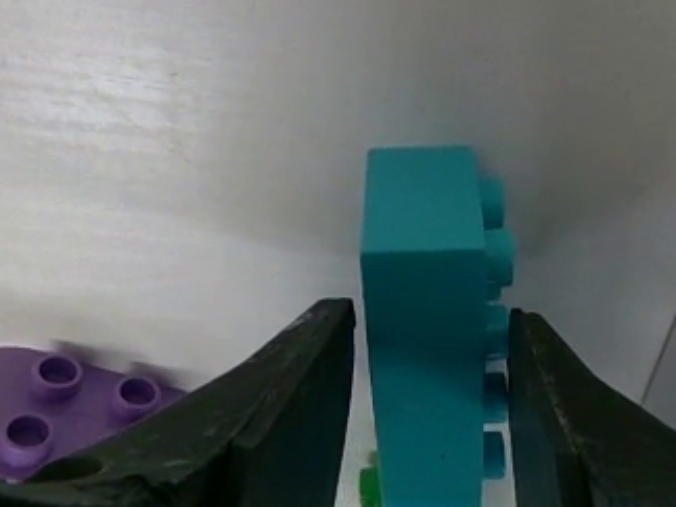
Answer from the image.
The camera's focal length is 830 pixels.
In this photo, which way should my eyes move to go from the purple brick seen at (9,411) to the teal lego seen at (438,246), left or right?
right

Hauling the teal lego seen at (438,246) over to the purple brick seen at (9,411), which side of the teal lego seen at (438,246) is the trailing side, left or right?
right

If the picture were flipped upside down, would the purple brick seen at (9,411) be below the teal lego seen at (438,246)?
no

